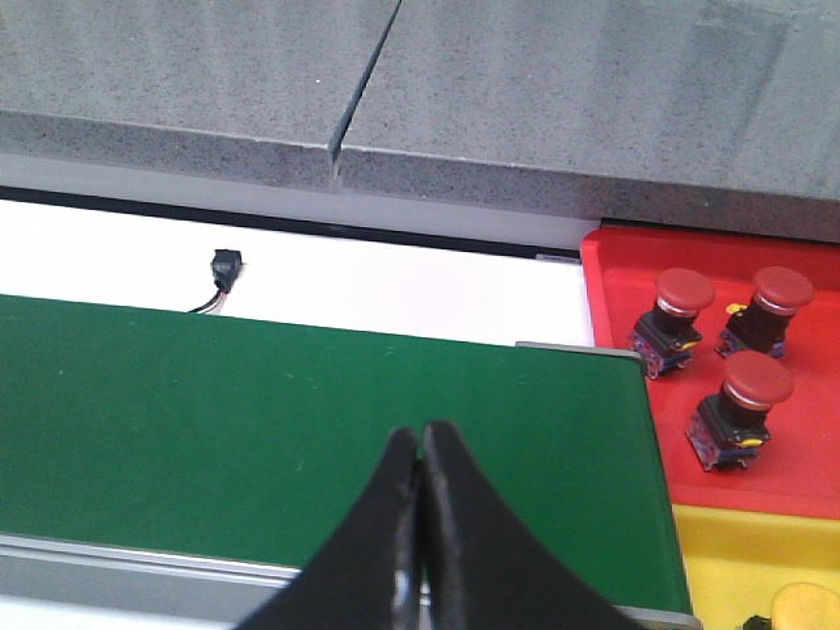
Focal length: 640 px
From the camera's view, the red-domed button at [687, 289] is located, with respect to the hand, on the right.
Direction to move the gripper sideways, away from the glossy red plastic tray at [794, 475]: left.
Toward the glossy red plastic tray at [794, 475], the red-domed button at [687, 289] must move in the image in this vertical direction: down.
